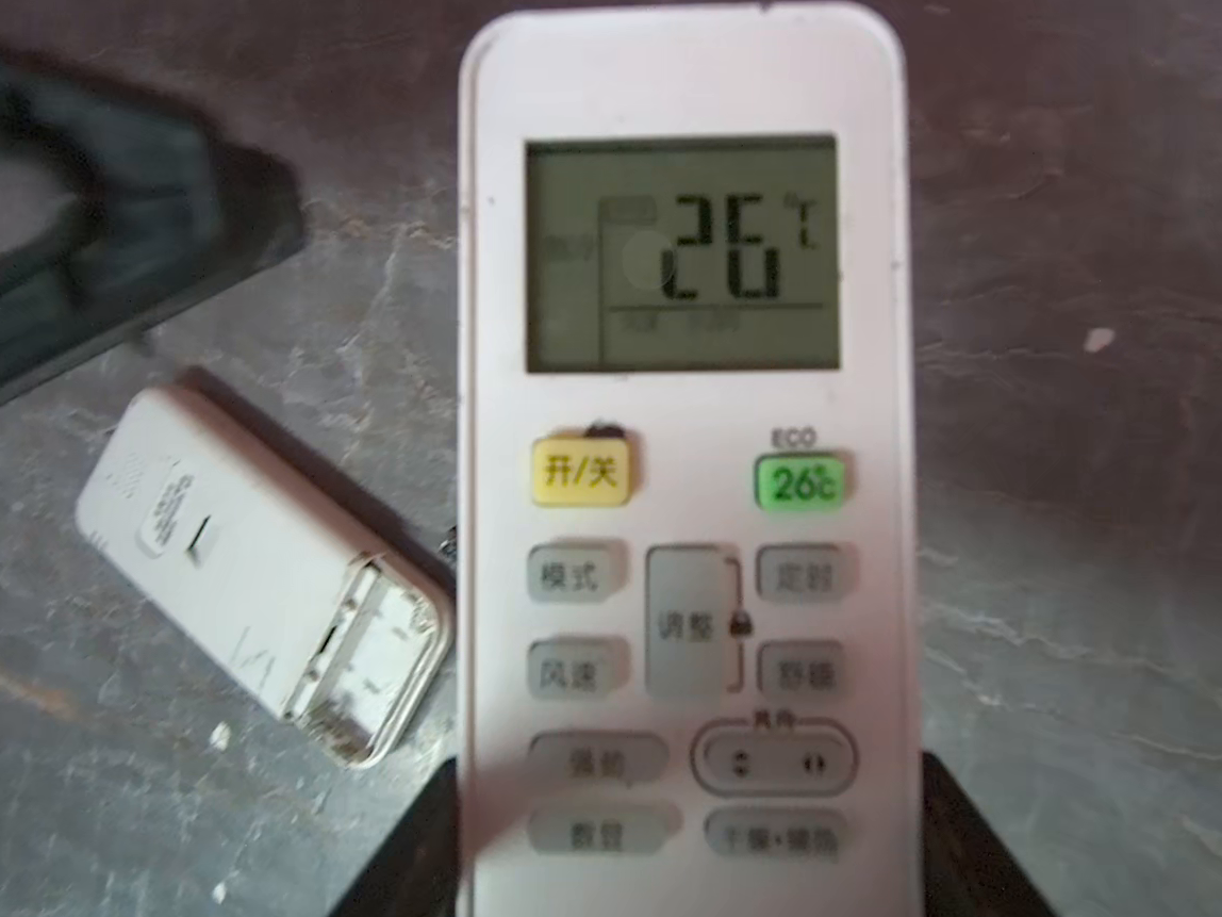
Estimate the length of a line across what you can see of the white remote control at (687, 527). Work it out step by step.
Physical size ≈ 5.3 cm
Opposite edges: (458, 528), (914, 527)
Size in pixels = √((914 − 458)² + (528 − 527)²) = 456 px
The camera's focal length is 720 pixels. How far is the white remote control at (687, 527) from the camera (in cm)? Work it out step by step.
Depth = focal length × physical size ÷ size in pixels = 720 × 5.3 ÷ 456 = 8.4 cm
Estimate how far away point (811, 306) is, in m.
0.084
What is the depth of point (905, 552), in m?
0.082
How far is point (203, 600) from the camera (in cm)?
21.9
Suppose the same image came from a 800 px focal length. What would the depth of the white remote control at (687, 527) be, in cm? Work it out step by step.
Depth = focal length × physical size ÷ size in pixels = 800 × 5.3 ÷ 456 = 9.3 cm
